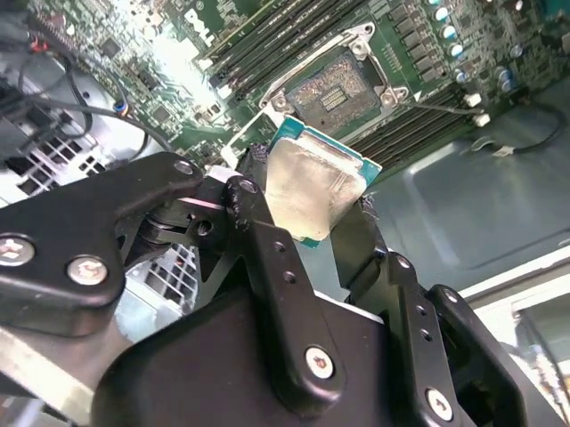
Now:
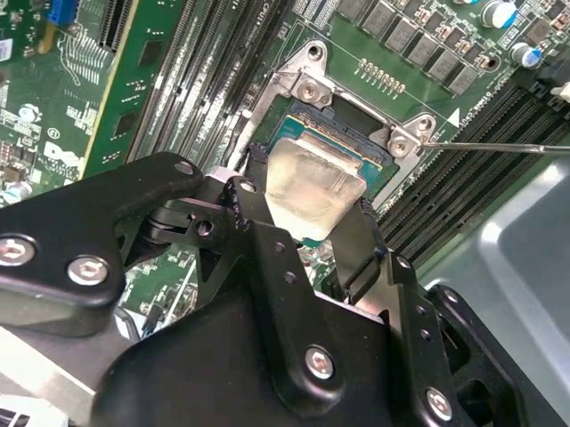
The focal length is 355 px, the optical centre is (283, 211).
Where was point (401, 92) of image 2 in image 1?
[398, 70]
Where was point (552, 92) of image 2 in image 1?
[464, 96]
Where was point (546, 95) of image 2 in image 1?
[461, 97]
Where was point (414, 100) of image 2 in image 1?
[402, 77]
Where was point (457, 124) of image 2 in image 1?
[417, 100]
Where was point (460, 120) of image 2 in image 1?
[419, 98]
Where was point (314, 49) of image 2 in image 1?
[368, 28]
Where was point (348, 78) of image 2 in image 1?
[377, 51]
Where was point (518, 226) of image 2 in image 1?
[426, 170]
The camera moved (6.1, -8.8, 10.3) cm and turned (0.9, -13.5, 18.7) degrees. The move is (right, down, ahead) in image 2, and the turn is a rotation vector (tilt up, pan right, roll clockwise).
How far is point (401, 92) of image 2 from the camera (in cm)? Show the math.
In image 1: (398, 70)
Lens distortion: small
With the camera's turn undone = (398, 70) rotated by (-0.9, 13.5, -18.7) degrees = (439, 17)
Shift in y = 17 − 92 = -75 px
Pixels from centre = 17 − 211 = -194 px
Depth = (focal length × move down − pixels from centre × move ahead) / shift = (355 × (-8.8) − (-194) × 10.3) / (-75) = (-3124 − (-1998.2)) / (-75) = -1125.8 / (-75) = 15.0 cm
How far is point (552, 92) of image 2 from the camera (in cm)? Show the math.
In image 1: (464, 96)
Lens distortion: small
With the camera's turn undone = (464, 96) rotated by (-0.9, 13.5, -18.7) degrees = (526, 11)
Shift in y = 11 − 92 = -81 px
Pixels from centre = 11 − 211 = -200 px
Depth = (focal length × move down − pixels from centre × move ahead) / shift = (355 × (-8.8) − (-200) × 10.3) / (-81) = (-3124 − (-2060)) / (-81) = -1064 / (-81) = 13.1 cm
